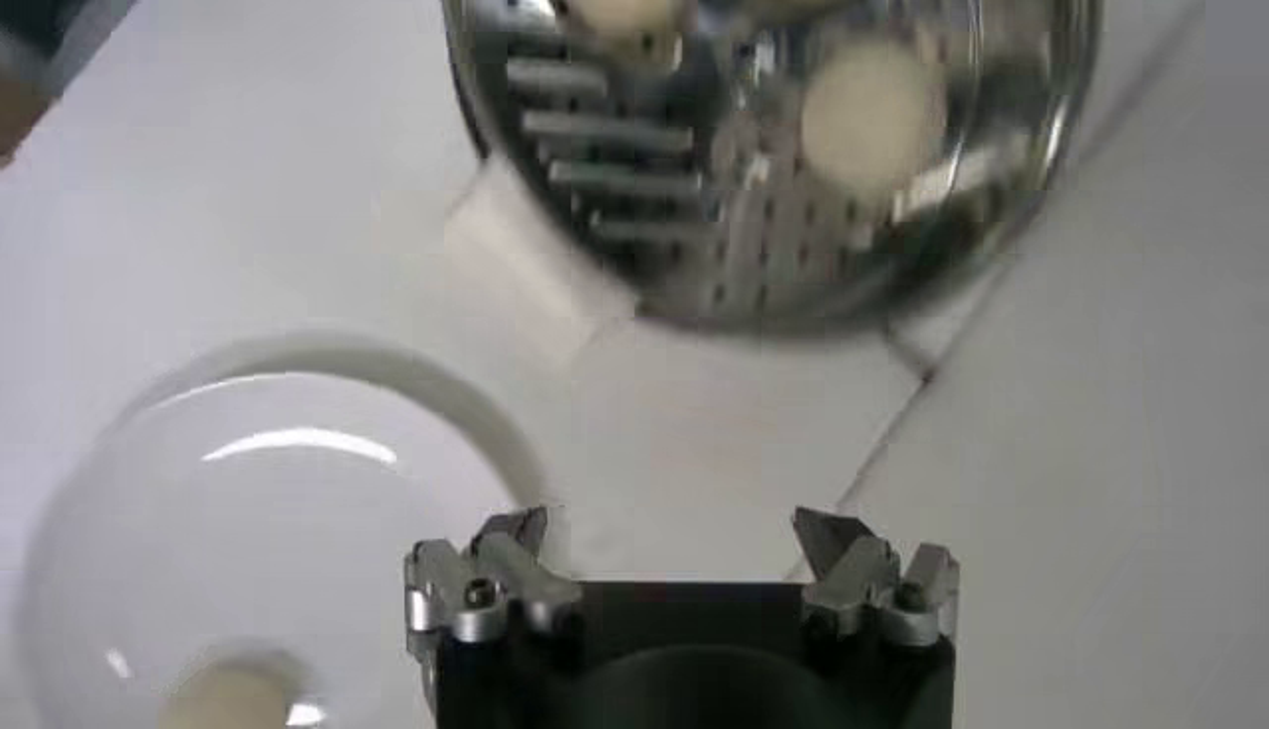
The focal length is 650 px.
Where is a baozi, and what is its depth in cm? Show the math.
Pixel: (869, 109)
Edges: (813, 75), (927, 157)
Apparent size = √((927 - 813)² + (157 - 75)²) = 140 px
Actual size ≈ 7.2 cm
Depth = focal length · actual size / apparent size = 650 · 7.2 / 140 = 33.4 cm
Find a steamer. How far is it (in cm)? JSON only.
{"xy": [794, 218], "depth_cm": 35.3}
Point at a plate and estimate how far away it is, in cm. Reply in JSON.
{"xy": [258, 496], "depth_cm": 43.4}
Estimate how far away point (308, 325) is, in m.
0.435
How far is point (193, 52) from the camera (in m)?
0.405
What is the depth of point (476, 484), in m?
0.455
